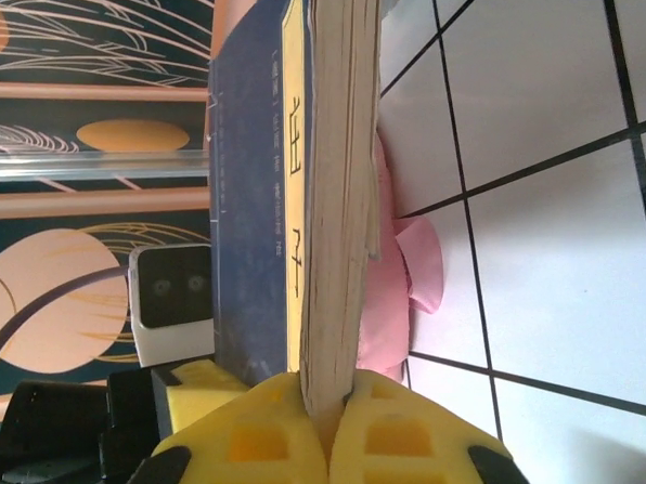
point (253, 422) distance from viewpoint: 7.0 centimetres
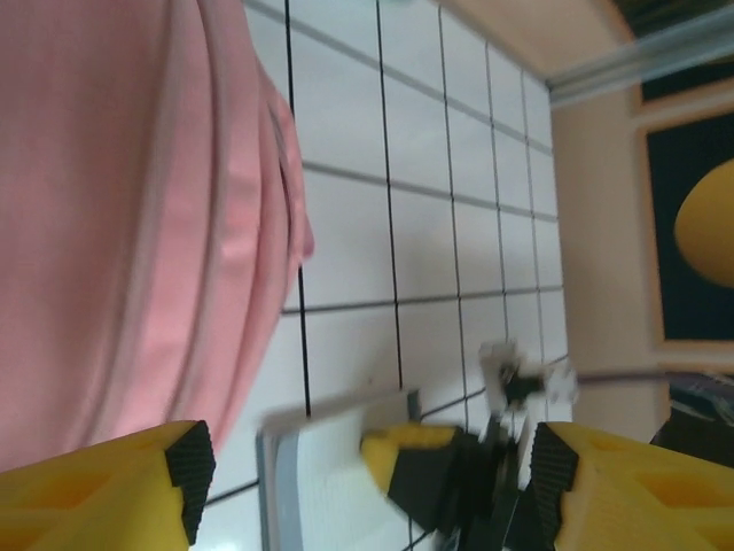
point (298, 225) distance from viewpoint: 23.2 centimetres
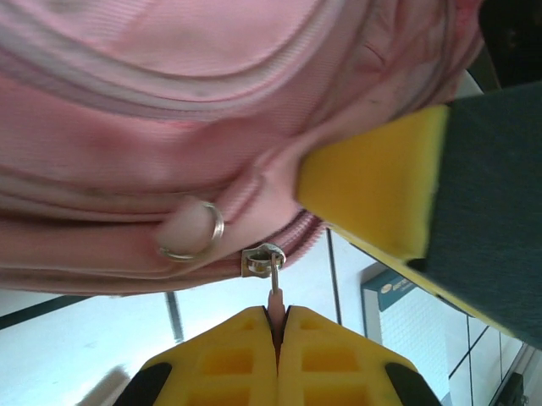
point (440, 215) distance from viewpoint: 6.6 centimetres
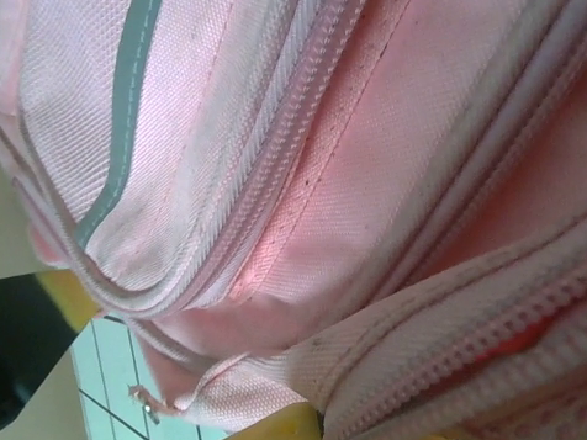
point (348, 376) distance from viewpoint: 8.0 centimetres
